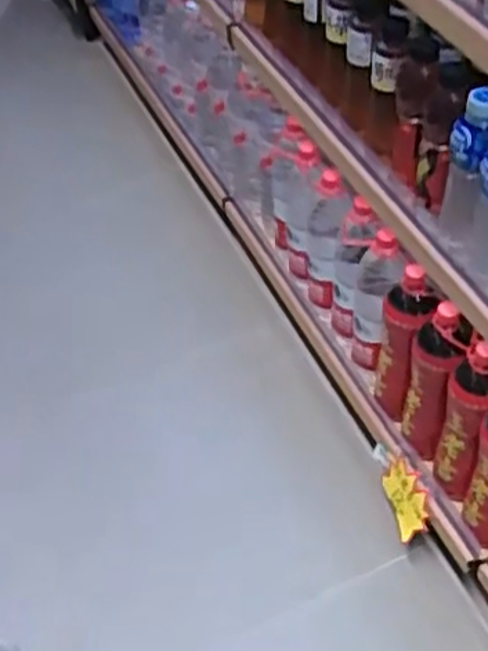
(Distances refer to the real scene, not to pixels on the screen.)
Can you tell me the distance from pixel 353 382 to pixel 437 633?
475 mm

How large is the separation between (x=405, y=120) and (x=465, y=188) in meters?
0.179

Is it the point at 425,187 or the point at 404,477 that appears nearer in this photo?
the point at 425,187

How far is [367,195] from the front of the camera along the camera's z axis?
152.1 cm

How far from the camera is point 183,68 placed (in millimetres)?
2424

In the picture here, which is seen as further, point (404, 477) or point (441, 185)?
point (404, 477)

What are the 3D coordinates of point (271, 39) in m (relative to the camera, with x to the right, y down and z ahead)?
(0.058, -0.581, 1.855)

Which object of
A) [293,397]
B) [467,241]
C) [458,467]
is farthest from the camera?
[293,397]

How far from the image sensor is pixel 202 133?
2.408 m

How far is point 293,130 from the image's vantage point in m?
1.798

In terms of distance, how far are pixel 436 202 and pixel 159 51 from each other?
1548mm

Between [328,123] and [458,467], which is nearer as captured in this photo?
[458,467]

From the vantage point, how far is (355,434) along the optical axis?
1670 millimetres

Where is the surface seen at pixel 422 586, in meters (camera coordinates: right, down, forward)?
(0.303, 0.444, 1.484)

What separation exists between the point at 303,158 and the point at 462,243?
1.769 feet

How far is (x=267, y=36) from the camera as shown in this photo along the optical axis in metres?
1.837

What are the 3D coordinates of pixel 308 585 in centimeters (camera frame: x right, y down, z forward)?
(12.1, 48.3, 163.4)

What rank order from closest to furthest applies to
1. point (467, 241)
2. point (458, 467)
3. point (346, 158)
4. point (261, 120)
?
point (467, 241) < point (458, 467) < point (346, 158) < point (261, 120)

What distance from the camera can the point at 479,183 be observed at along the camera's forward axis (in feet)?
3.785

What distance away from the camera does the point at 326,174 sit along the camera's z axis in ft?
5.355

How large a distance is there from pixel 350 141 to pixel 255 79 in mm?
554

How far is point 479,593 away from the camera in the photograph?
141.2 cm

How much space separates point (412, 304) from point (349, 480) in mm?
421
